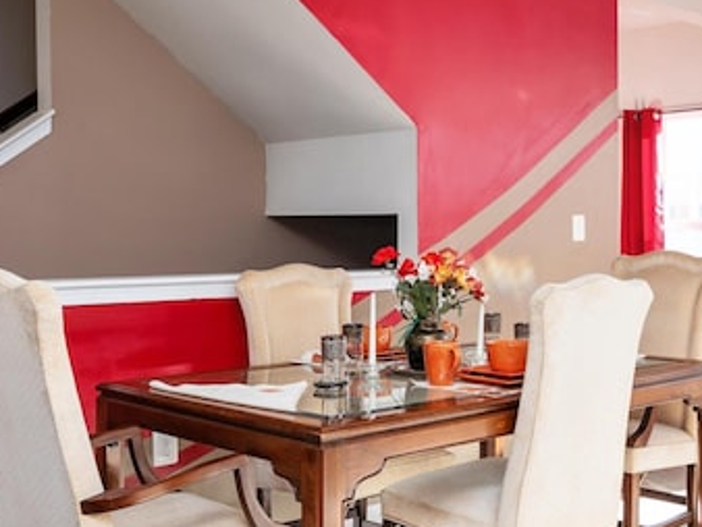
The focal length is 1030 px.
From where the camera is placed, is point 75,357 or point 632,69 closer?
point 75,357

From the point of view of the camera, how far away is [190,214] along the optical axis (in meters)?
4.56

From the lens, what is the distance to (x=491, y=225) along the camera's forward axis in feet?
14.3

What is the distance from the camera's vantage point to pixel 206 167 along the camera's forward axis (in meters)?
4.61

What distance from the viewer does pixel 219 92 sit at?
457 centimetres

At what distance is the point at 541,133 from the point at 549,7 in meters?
0.58

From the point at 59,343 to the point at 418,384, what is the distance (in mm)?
1036

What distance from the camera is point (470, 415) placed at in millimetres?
2471

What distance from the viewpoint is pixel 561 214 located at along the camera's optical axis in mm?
4654

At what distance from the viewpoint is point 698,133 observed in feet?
22.2

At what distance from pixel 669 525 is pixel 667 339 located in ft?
2.12

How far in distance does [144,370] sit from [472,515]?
4.35ft

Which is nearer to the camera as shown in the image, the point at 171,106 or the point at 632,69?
the point at 171,106

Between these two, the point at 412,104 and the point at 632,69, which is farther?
the point at 632,69

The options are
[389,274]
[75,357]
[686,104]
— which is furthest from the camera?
[686,104]

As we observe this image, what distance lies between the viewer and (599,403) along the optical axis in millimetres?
2585

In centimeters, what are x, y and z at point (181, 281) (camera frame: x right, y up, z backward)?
(-55, -6, -348)

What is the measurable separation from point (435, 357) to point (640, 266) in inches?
54.4

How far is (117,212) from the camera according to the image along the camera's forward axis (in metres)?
4.32

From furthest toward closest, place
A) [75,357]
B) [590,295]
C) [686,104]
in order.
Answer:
[686,104] → [75,357] → [590,295]

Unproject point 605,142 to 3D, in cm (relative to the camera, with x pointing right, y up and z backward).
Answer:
(122, 58, -484)

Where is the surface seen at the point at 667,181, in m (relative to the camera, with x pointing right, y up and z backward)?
(2.20, 0.57, -6.97)

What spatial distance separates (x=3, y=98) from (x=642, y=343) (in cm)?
334
